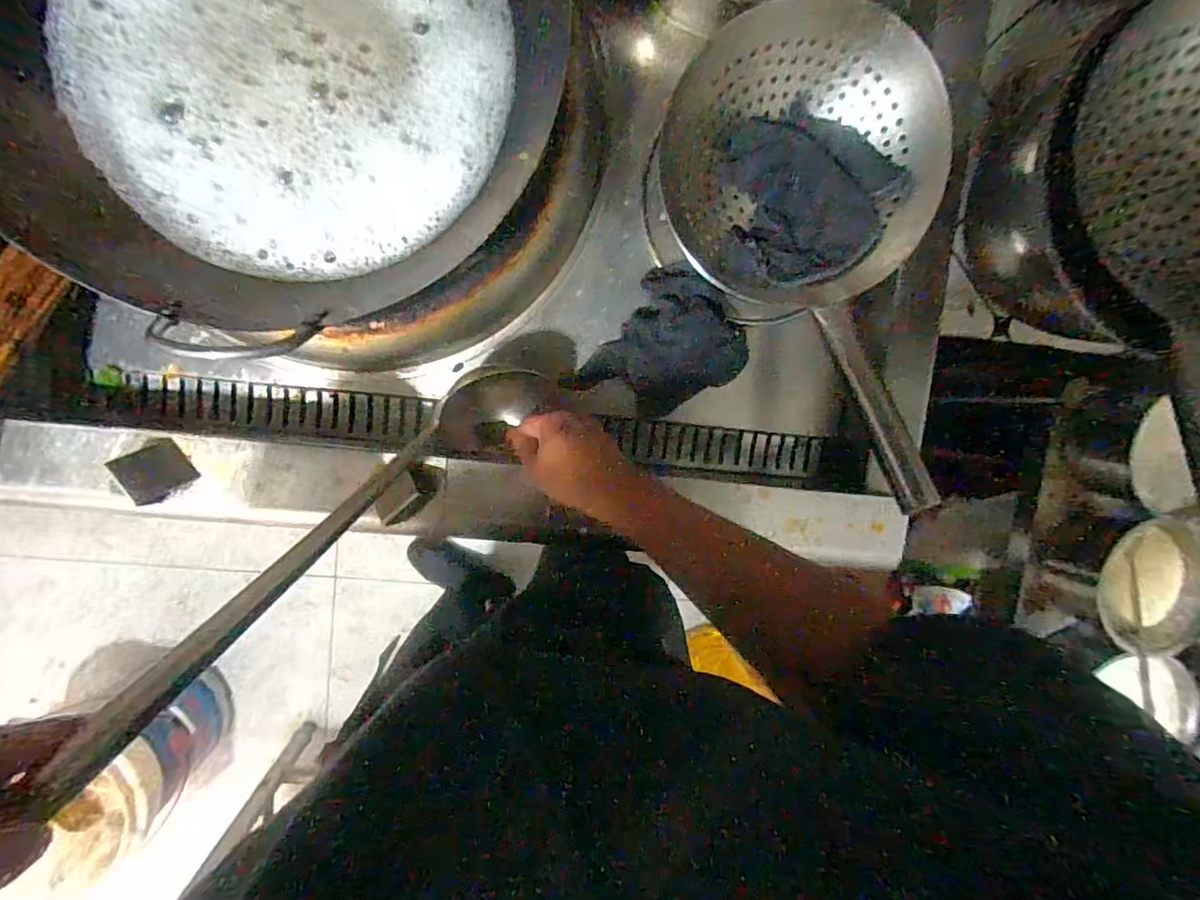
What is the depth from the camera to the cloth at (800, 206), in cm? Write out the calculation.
Opposite edges: (719, 180), (908, 180)
Physical size across the line of sight ≈ 18.3 cm
Size in the image = 908 − 719 = 189 px
Focal length ≈ 540 px
Distance from the camera = focal length × physical size / size in the image = 540 × 18.3 / 189 = 52.3 cm
